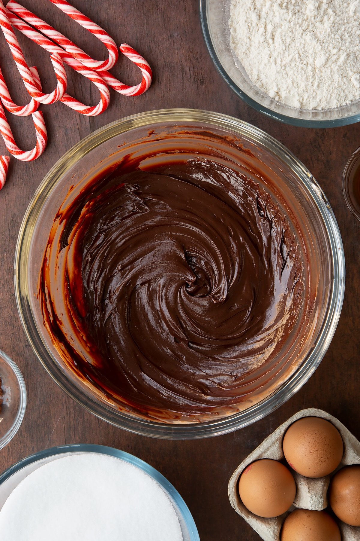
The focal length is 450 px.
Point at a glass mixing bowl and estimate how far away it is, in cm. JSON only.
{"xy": [284, 185], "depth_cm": 33.7}
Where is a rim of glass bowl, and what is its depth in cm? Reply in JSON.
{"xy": [208, 425], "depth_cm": 32.4}
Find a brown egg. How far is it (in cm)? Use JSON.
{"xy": [313, 447], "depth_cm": 31.9}
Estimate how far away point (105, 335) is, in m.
0.356
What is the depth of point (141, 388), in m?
0.354
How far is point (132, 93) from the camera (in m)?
0.348
